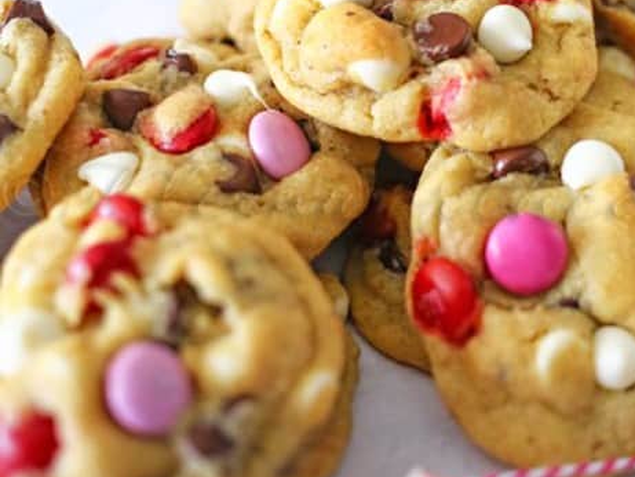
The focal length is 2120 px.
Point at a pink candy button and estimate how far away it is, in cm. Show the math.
Pixel: (146, 388)
Edge pixels: (141, 341), (152, 434)
Size in pixels = sqrt((152 - 141)**2 + (434 - 341)**2) = 94 px
Real size ~ 1.5 cm
Depth = focal length * real size / size in pixels = 2120 * 1.5 / 94 = 33.8 cm
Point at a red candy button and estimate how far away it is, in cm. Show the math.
Pixel: (445, 301)
Edge pixels: (429, 259), (463, 343)
Size in pixels = sqrt((463 - 429)**2 + (343 - 259)**2) = 91 px
Real size ~ 1.6 cm
Depth = focal length * real size / size in pixels = 2120 * 1.6 / 91 = 37.3 cm
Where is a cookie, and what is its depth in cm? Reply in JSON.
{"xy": [575, 292], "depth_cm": 36.8}
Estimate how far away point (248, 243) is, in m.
0.356
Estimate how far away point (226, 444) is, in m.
0.331
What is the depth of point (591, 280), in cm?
36.6
